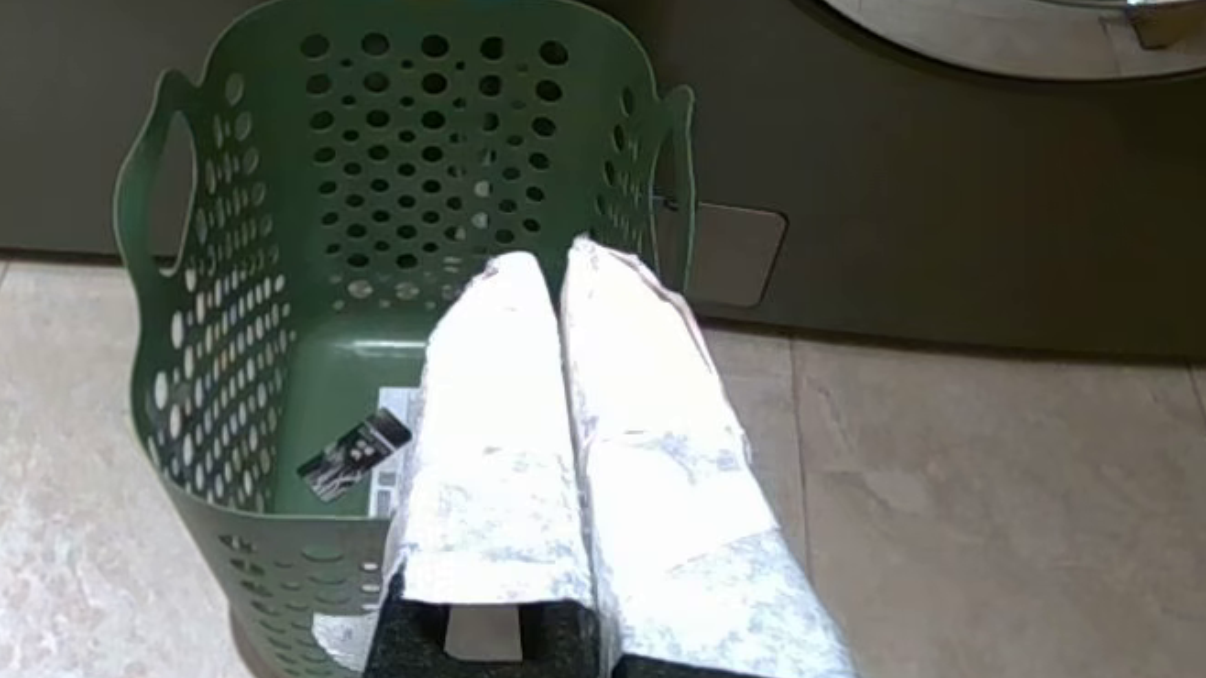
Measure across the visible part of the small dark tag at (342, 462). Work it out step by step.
Real size ≈ 8.8 cm
Edge pixels: (310, 489), (396, 420)
Size in pixels = sqrt((396 - 310)^2 + (489 - 420)^2) = 110 px
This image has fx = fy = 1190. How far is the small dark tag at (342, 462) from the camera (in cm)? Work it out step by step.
Depth = focal length * real size / size in pixels = 1190 * 8.8 / 110 = 95.2 cm
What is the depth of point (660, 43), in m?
0.791
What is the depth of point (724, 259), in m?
0.942
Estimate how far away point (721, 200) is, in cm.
89.6
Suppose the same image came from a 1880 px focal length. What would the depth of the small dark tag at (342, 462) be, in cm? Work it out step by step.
Depth = focal length * real size / size in pixels = 1880 * 8.8 / 110 = 150.4 cm
